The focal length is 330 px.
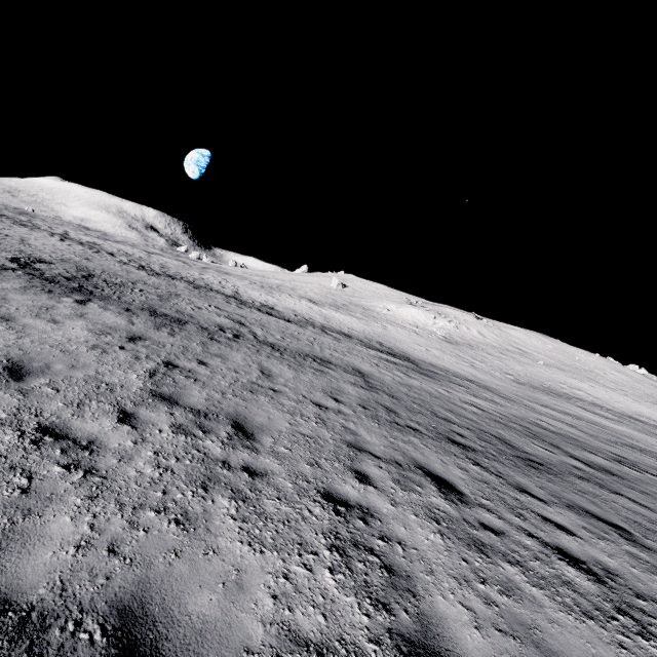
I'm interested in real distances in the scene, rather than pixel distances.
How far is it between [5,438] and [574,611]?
7.57 meters

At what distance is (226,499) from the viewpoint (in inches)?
169

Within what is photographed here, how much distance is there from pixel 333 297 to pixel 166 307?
144 ft

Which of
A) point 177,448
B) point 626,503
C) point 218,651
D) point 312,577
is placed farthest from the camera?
point 626,503

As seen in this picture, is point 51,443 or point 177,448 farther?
point 177,448

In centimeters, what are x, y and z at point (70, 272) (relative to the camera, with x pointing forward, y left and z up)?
(1731, 1361, 295)

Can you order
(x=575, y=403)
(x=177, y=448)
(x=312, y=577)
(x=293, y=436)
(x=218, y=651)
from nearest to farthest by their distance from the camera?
(x=218, y=651), (x=312, y=577), (x=177, y=448), (x=293, y=436), (x=575, y=403)

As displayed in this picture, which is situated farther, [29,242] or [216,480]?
[29,242]

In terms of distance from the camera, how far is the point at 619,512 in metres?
8.09

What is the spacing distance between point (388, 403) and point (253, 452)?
671 centimetres

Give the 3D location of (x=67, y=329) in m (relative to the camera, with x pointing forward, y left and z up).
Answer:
(8.81, 7.01, -0.01)

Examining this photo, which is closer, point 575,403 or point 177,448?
point 177,448

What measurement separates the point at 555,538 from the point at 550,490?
2692 millimetres

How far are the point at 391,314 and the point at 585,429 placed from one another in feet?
112

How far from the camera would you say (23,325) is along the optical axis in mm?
8062

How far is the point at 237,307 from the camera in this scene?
24781 mm

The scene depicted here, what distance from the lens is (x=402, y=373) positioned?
61.4 ft

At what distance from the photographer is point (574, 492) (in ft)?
28.0

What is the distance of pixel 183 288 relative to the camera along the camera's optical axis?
25594 millimetres

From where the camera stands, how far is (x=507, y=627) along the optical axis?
3.65m

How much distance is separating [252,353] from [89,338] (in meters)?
5.10

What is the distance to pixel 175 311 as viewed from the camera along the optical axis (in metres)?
15.8

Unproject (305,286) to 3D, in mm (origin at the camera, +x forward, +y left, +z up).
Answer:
(68188, 4794, 8630)
